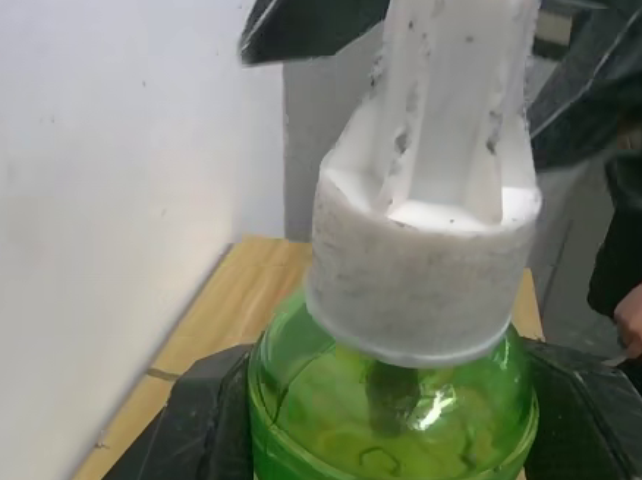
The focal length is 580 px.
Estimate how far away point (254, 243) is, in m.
0.61
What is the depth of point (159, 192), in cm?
43.3
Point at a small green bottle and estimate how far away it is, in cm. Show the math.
Position in the image: (389, 466)
Edge pixels: (251, 423), (520, 470)
Span in the image = sqrt((520 - 251)**2 + (470 - 423)**2) = 273 px
Physical span ~ 3.6 cm
Depth = focal length * physical span / span in the image = 580 * 3.6 / 273 = 7.6 cm
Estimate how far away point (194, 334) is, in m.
0.47
